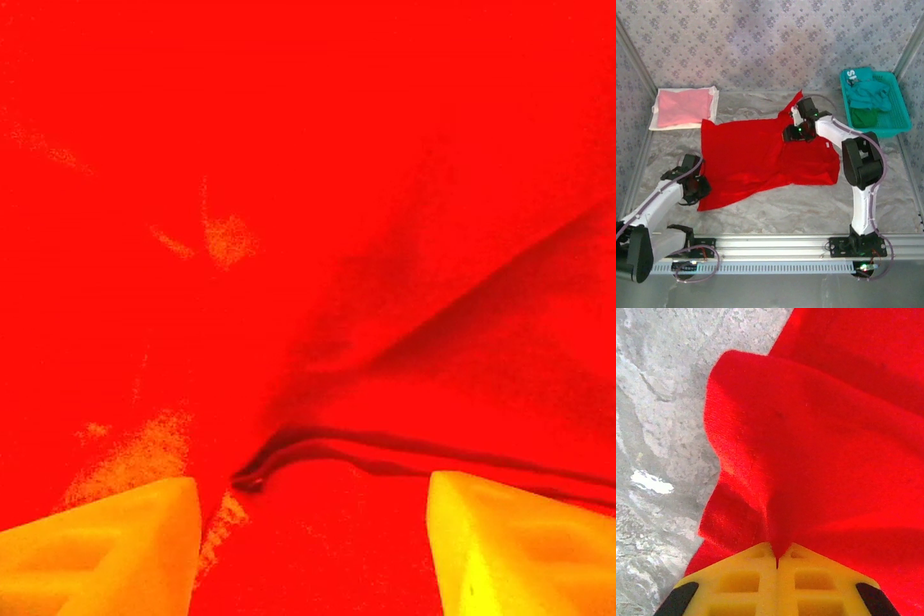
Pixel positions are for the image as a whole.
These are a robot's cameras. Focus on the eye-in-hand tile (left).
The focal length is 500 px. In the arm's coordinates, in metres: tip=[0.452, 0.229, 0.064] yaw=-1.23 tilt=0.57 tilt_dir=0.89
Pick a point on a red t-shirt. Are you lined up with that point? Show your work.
Red t-shirt: at (281, 193)
Going straight down, the gripper lands at: (363, 448)
Gap right in the image ≈ -0.020 m
Gap up in the image ≈ 0.069 m
Image right, in the arm's axes = (cos(yaw), sin(yaw)) = (cos(-1.23), sin(-1.23)) = (0.334, -0.942)
Image up, in the arm's axes = (-sin(yaw), cos(yaw)) = (0.942, 0.334)
Move = gap right · image right + gap up · image up = -0.020 · (0.334, -0.942) + 0.069 · (0.942, 0.334) = (0.058, 0.042) m
Target = tip + move = (0.452, 0.229) + (0.058, 0.042) = (0.510, 0.271) m
Distance to move = √(0.058² + 0.042²) = 0.072 m
Lined up (within 0.02 m)? 0.072 ≥ 0.02, so no
